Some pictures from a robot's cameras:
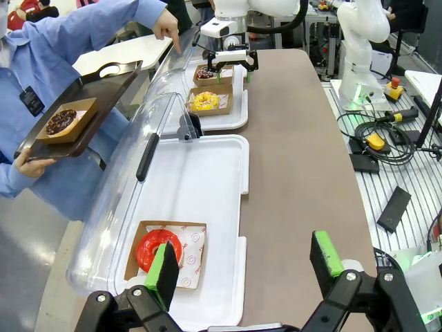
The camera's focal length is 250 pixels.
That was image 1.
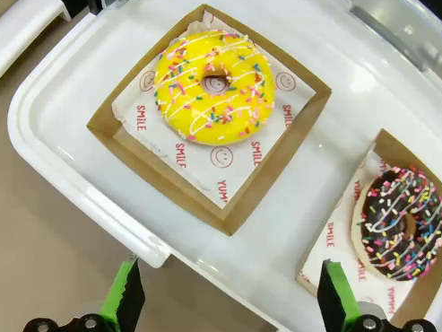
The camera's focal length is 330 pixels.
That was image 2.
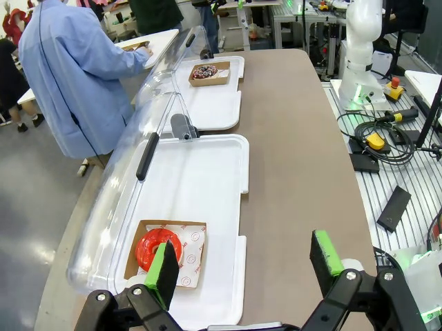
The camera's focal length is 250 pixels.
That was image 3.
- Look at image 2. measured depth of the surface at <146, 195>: 24 centimetres
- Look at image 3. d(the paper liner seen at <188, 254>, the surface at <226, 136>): 32 centimetres
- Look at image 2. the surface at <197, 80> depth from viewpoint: 23 centimetres
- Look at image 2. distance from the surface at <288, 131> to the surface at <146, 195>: 12 centimetres
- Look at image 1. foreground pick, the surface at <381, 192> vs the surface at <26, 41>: The surface at <26, 41>
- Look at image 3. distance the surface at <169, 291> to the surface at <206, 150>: 52 centimetres
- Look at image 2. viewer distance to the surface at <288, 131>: 26 centimetres
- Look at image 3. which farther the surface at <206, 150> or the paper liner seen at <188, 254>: The surface at <206, 150>
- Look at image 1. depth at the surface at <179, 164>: 60 centimetres
